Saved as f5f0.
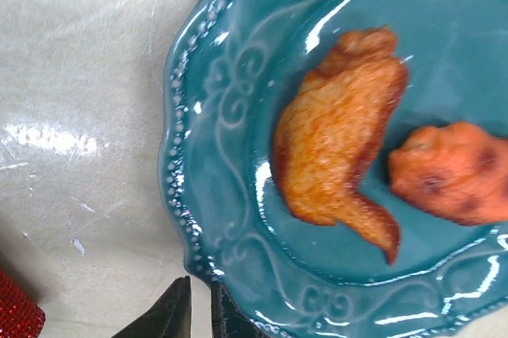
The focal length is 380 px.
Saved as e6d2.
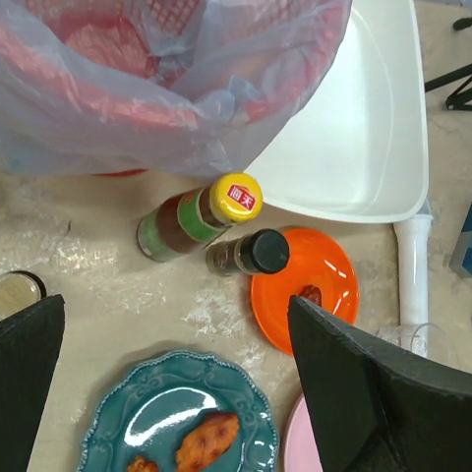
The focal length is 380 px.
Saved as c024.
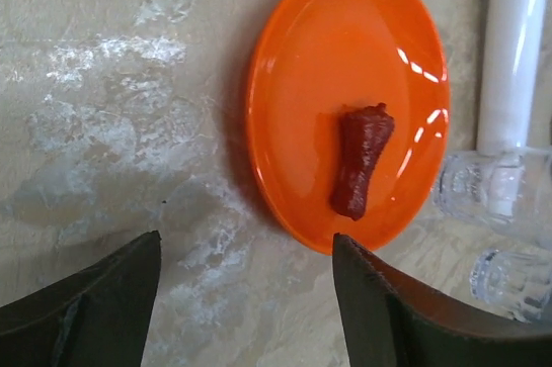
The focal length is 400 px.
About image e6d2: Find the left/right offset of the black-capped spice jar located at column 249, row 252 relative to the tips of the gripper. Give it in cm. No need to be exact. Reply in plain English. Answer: It comes to 6 centimeters right.
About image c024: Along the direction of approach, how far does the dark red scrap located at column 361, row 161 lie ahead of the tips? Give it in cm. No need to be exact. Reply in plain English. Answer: Approx. 6 centimeters.
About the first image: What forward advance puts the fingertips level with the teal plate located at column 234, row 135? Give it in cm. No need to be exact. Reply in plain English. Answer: It's 5 centimeters.
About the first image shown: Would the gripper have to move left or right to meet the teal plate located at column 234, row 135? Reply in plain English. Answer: It's right for the teal plate located at column 234, row 135.
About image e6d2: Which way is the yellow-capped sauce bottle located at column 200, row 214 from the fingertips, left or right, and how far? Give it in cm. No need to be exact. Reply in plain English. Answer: Just about 1 centimeter right.
